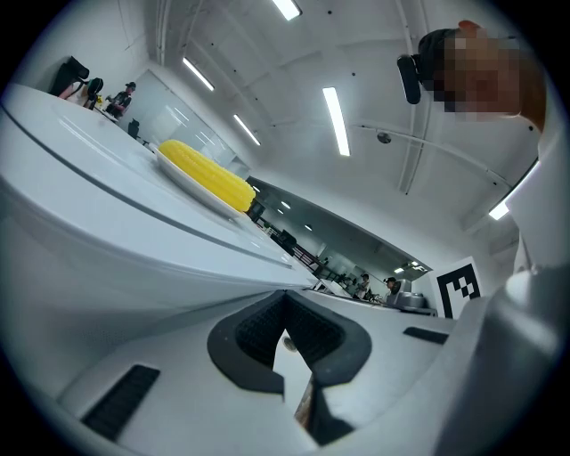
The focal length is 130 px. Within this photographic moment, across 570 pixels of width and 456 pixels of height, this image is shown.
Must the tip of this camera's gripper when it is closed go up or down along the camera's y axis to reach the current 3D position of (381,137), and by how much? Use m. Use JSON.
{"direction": "up", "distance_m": 1.231}

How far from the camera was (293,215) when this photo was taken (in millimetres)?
5602

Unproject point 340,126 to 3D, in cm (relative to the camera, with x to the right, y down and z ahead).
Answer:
(84.5, -149.1, 165.0)

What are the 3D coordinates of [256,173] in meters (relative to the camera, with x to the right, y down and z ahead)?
(-1.110, -2.092, 5.086)

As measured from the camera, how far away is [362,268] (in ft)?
16.20

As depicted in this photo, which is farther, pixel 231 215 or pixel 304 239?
pixel 304 239

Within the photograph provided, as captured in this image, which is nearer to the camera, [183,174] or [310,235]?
[183,174]

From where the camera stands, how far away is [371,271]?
4.75 meters

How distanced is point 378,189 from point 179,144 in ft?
11.97

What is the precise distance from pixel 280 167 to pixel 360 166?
103.44 inches

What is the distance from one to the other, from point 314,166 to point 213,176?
4.19 m

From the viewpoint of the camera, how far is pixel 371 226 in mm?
2690

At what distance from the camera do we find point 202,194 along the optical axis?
0.13 m

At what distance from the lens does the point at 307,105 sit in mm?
2541

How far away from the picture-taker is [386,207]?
2618 mm

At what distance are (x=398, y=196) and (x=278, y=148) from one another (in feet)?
14.39

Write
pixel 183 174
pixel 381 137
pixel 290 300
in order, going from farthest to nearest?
pixel 381 137
pixel 183 174
pixel 290 300

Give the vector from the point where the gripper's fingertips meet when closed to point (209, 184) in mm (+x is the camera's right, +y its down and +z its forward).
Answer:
(-100, -105, 42)

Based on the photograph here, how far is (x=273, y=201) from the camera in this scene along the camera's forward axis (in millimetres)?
5682

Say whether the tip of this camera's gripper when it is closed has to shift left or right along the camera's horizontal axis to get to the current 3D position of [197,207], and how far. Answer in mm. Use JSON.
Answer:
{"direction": "left", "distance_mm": 100}

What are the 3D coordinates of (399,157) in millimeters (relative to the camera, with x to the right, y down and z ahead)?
(2299, -1369, 2019)

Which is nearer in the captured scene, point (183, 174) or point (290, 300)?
point (290, 300)

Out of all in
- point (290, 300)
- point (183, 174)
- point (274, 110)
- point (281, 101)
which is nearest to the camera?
point (290, 300)

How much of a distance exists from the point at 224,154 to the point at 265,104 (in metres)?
2.27

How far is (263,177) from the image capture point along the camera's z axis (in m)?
4.79

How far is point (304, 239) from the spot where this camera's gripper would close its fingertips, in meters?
5.56

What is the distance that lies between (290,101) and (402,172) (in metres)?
3.09
